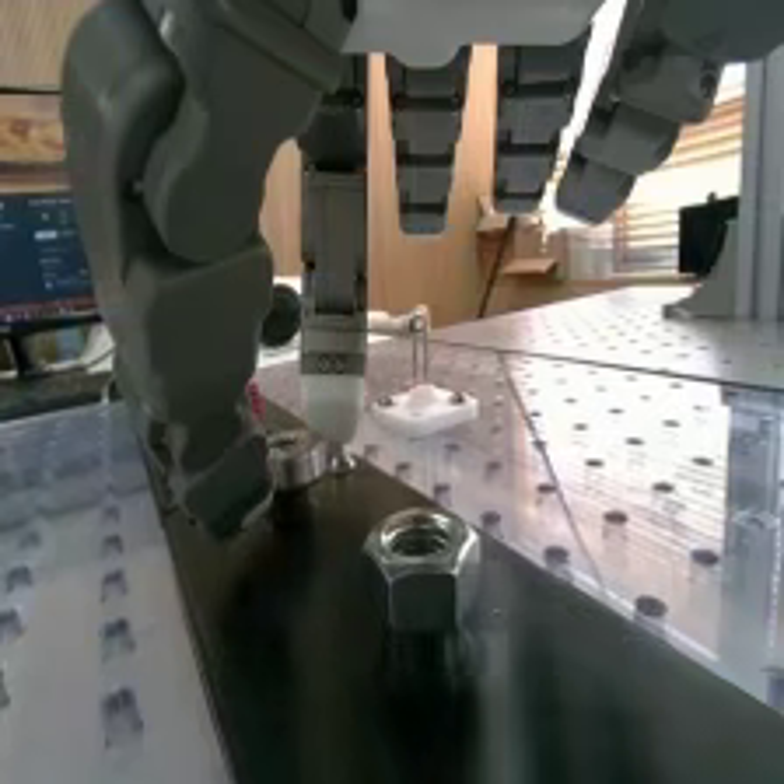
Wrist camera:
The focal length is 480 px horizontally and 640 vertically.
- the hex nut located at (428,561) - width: 0.017 meters
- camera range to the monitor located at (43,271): 0.850 meters
